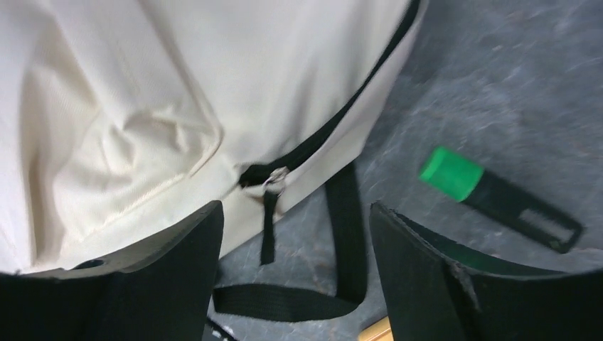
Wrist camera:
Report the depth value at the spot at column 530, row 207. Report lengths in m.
I'd estimate 0.198 m.
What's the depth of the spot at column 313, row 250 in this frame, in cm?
It's 24.3 cm away.
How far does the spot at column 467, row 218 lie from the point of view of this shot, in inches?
Roughly 8.6 in.
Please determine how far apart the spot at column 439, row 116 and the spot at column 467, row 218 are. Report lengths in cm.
My estimate is 7.6 cm.
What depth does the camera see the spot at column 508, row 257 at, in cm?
About 21.5 cm.
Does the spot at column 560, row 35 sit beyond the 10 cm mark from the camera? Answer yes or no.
Yes
